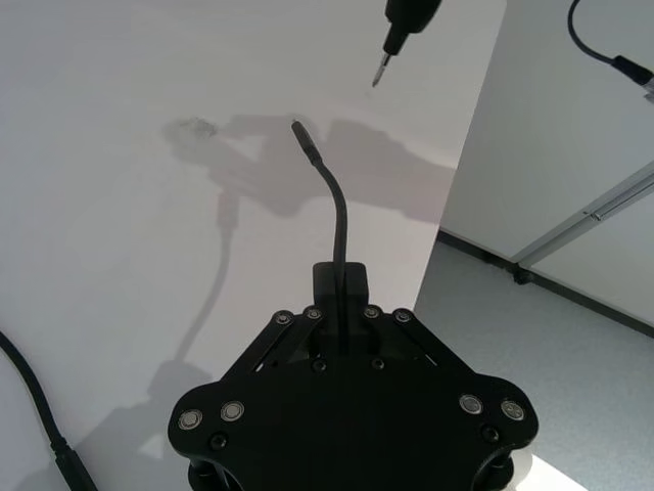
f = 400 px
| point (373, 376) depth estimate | 0.12m |
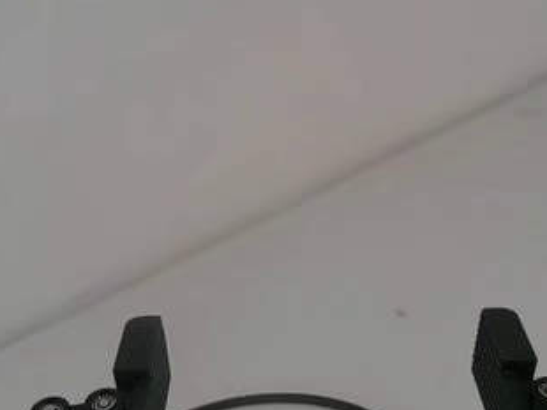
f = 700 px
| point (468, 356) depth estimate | 0.36m |
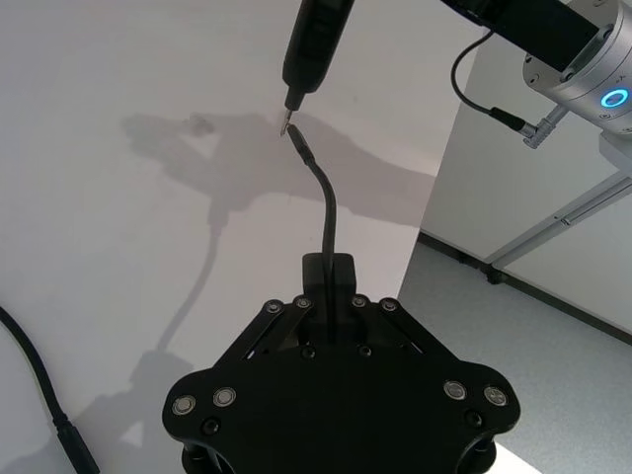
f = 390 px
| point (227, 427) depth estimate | 0.10m |
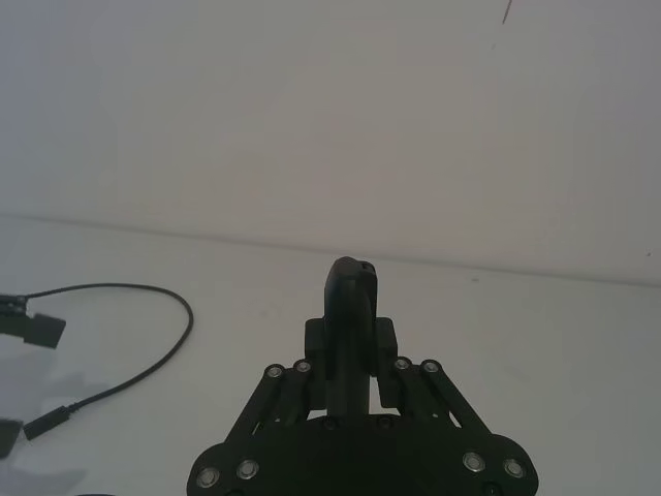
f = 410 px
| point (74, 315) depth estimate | 0.39m |
